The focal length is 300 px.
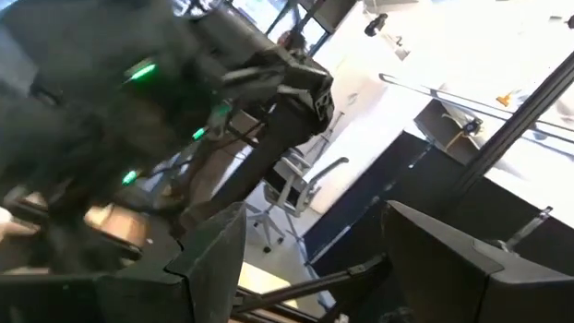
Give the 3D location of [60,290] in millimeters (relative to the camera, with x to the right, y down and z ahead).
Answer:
(-28, 16, 36)

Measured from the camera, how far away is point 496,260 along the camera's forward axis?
6.3 cm

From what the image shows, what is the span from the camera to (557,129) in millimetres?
2565

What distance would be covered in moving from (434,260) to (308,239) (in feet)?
10.90

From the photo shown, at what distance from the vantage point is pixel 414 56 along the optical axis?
15.300 feet

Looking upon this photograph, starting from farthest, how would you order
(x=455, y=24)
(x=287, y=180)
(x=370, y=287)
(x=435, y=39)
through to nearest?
1. (x=435, y=39)
2. (x=455, y=24)
3. (x=287, y=180)
4. (x=370, y=287)

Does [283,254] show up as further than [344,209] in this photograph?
No

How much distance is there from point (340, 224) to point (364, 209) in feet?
0.94

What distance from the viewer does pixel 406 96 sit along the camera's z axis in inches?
171.84

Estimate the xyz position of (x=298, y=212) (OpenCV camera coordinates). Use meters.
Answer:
(0.103, 0.459, 2.676)

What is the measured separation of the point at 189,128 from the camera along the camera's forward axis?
22.2 cm

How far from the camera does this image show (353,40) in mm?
5005

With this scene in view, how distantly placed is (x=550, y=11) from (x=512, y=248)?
223.9cm

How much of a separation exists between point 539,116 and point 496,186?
2.15m

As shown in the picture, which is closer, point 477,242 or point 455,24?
point 477,242

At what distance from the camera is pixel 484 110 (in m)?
3.08

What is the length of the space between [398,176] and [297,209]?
1049 millimetres

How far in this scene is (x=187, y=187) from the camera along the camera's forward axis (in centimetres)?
236.3

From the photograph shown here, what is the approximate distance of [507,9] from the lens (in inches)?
122.23

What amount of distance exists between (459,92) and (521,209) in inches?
69.61

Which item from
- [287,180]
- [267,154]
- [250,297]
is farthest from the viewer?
[287,180]

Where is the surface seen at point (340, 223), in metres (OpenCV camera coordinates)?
(0.551, 0.637, 3.050)
